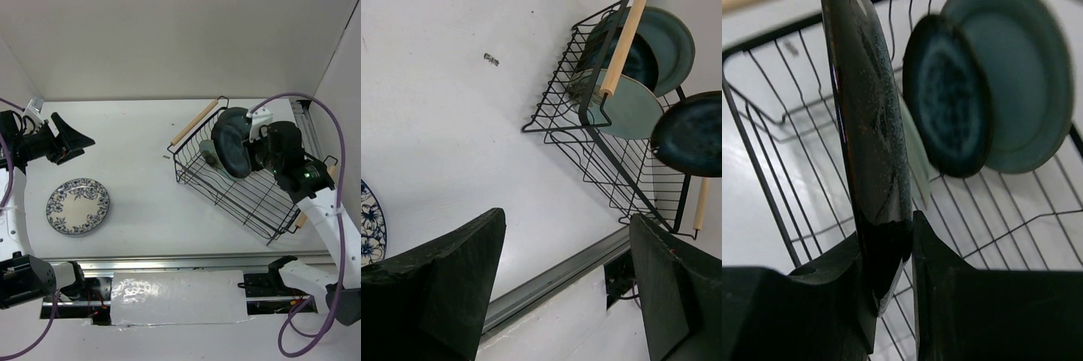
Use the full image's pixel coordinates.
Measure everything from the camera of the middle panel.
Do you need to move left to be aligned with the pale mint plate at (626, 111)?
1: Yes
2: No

2

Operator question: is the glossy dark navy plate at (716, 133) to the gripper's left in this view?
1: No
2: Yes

1

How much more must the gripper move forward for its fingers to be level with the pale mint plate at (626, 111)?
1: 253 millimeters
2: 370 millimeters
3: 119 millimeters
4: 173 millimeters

2

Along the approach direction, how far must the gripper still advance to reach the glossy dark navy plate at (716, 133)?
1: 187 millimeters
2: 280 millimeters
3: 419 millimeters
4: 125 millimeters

2

